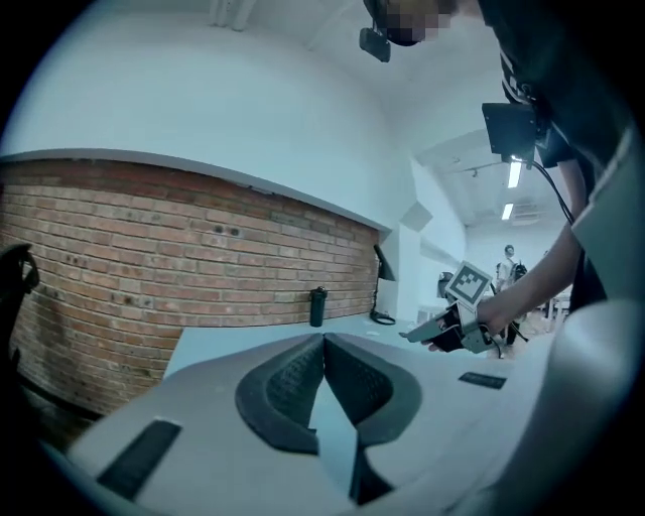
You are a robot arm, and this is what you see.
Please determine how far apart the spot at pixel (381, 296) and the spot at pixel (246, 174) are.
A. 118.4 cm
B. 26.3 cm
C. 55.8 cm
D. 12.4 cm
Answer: A
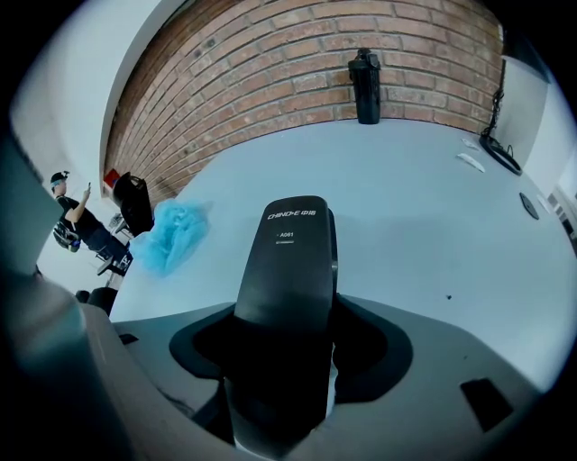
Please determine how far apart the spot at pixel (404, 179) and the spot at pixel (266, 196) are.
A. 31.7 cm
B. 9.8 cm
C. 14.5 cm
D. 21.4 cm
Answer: D
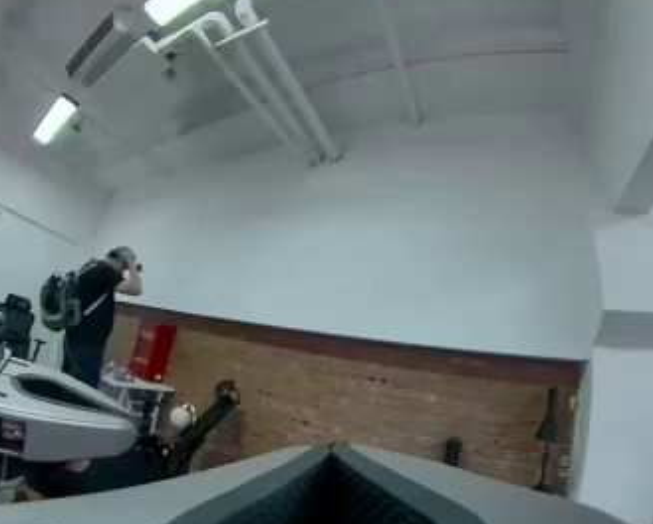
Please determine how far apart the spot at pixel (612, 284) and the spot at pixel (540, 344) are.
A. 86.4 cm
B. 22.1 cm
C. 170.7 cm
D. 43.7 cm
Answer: D
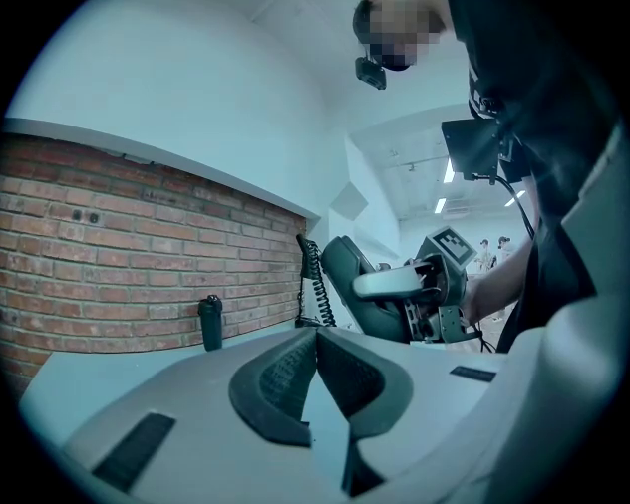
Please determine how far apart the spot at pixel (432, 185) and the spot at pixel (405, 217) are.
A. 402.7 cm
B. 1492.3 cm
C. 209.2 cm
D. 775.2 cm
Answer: C
